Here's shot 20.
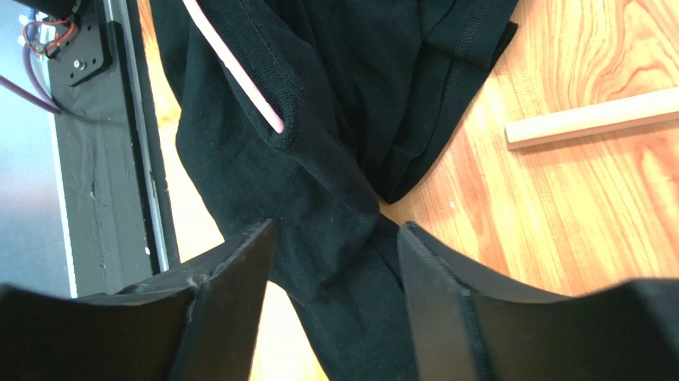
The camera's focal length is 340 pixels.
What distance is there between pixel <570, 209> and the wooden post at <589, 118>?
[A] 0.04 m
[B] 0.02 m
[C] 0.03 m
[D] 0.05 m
D
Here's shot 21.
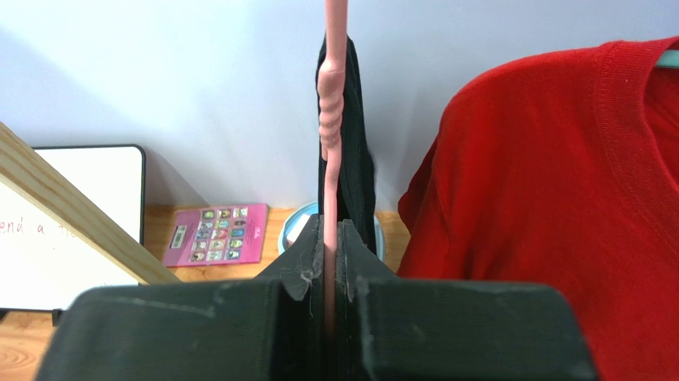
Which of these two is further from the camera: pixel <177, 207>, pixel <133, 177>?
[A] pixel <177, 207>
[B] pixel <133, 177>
A
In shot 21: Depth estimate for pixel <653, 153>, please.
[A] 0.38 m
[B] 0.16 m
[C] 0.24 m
B
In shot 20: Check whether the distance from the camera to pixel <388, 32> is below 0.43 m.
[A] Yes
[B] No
A
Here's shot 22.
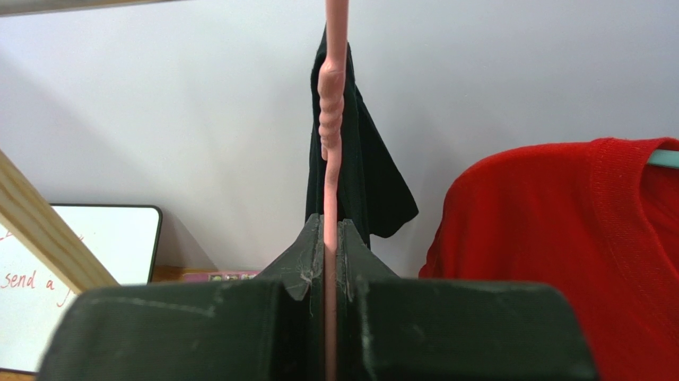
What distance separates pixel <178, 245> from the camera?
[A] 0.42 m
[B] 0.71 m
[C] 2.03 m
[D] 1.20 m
B
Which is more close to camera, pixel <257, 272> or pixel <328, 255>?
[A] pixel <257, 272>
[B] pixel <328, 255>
B
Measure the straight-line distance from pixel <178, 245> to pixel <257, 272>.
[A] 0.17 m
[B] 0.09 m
A
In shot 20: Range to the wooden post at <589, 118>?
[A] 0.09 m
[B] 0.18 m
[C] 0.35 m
B
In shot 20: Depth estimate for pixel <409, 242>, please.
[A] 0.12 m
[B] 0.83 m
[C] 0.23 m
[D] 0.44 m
A
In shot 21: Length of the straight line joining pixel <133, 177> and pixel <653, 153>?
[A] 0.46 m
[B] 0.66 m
B
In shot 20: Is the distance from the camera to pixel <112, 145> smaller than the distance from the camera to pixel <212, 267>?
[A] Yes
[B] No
B
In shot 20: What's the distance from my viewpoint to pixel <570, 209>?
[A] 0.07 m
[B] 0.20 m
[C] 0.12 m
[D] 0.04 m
B
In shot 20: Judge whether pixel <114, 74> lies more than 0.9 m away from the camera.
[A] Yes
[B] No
B
